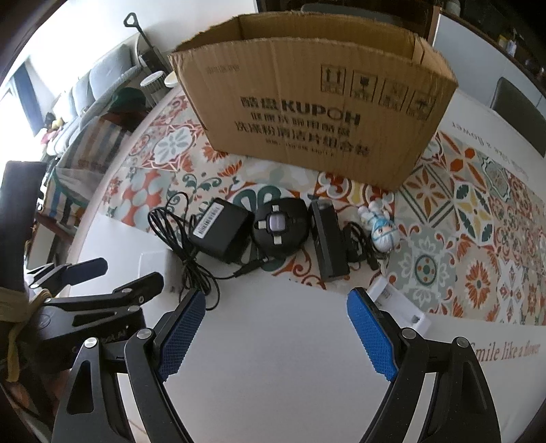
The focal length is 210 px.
Estimate how far from the lens the round black plug adapter at <280, 228> is. Use a full sentence.
The camera is separated from the round black plug adapter at <280, 228> by 7.1 inches.
Find the distance between pixel <367, 334> and the camera. Use a full sentence.
Pixel <367, 334> is at a depth of 3.1 inches.
Is the patterned runner at <444, 191> or the small white-and-blue figurine at <381, 227> the nearer one? Use a full sentence.
Of the small white-and-blue figurine at <381, 227> and the patterned runner at <444, 191>, the one nearer the lens is the small white-and-blue figurine.
please estimate depth for the slim black charger at <329, 245>
Use a full sentence.
The z-distance from the camera to the slim black charger at <329, 245> is 6.7 inches.
Nearer to camera: the black power brick at <222, 232>, or the open cardboard box at <317, 112>? Use a full sentence.
Measured from the camera, the closer of the black power brick at <222, 232> and the open cardboard box at <317, 112> is the open cardboard box.
Is the white battery charger at <399, 307> more than 15 inches from where the picture was taken? (yes/no)
No.
Give me the range from the camera to pixel <226, 332>. Use a full sentence.
From the look of it, pixel <226, 332> is 7.1 inches from the camera.
Need depth of pixel <345, 171> from the camera. Use a full sentence.
From where the picture was taken, pixel <345, 171> is about 8.2 inches away.
